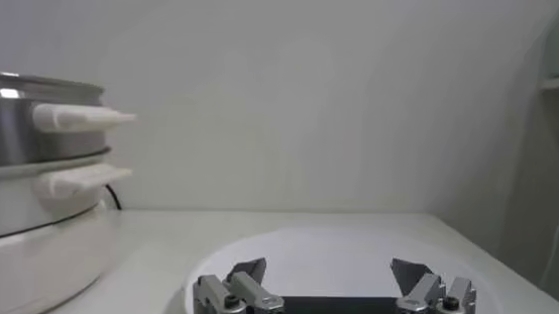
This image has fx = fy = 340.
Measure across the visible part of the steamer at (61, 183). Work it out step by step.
Physical size ≈ 20.8 cm
Edges: (61, 80), (61, 302)
Size in pixels = 302 - 80 = 222 px
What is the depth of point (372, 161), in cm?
70.9
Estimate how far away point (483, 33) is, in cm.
67.3
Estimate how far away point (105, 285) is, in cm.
37.5
